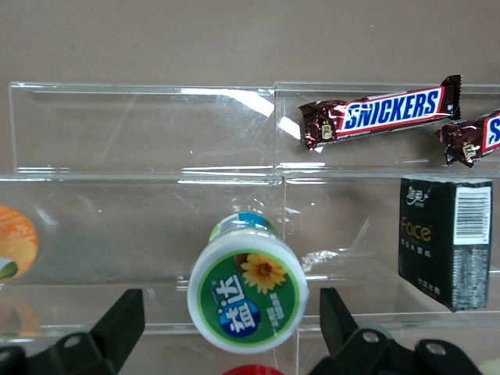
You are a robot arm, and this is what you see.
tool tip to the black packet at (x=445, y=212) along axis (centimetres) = 1.9
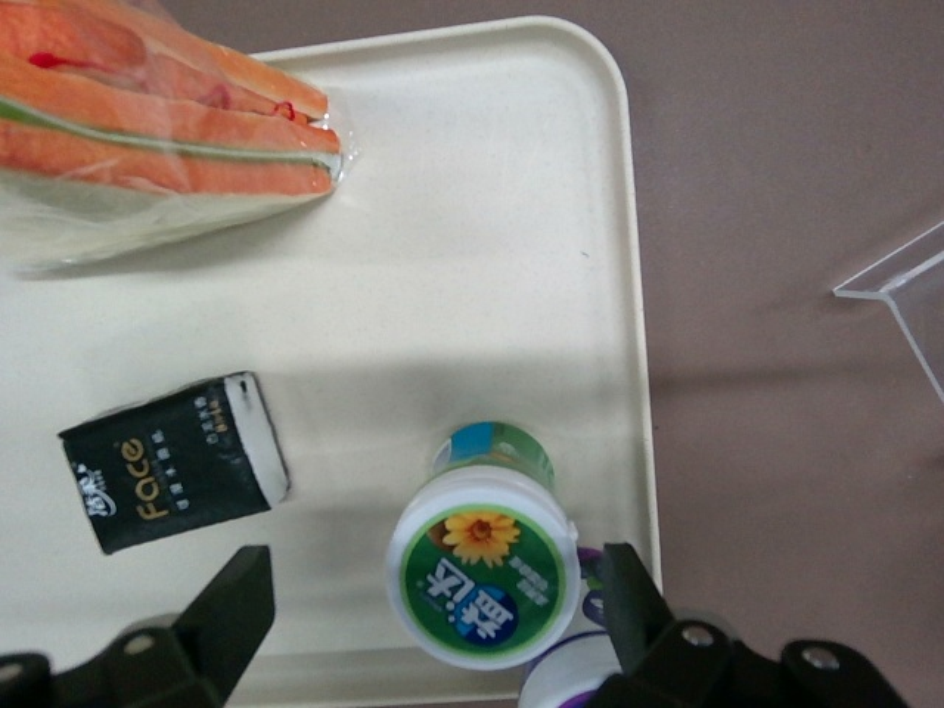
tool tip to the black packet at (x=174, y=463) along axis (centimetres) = 5.7
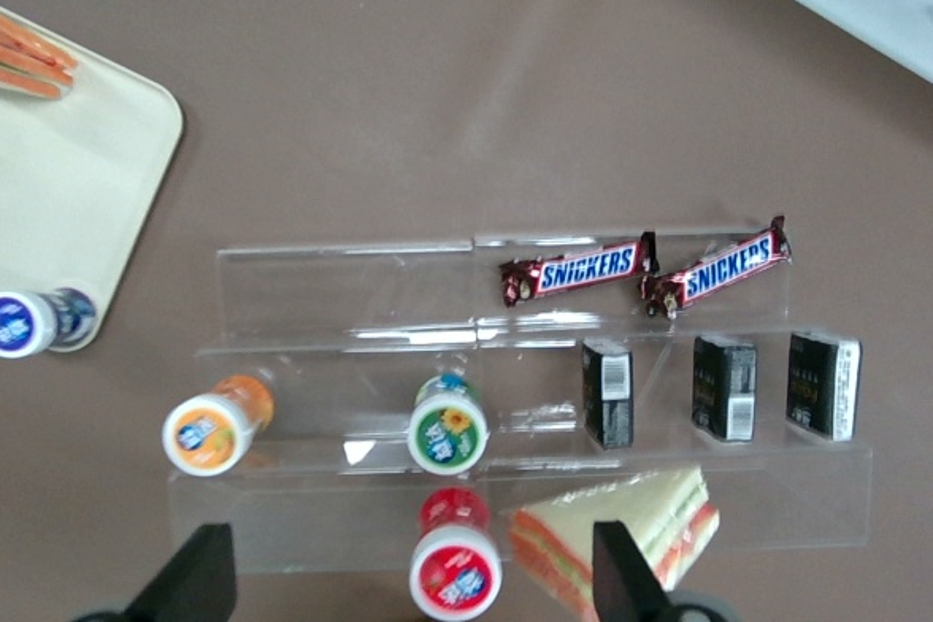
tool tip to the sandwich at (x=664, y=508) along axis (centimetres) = 24.0
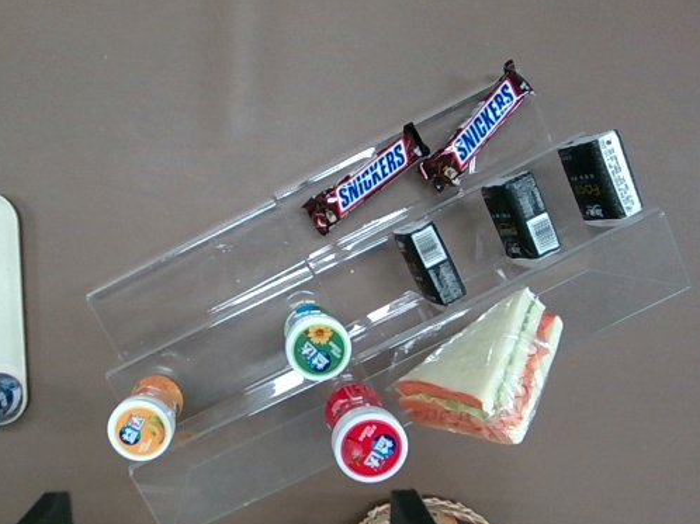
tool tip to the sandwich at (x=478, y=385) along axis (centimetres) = 22.5
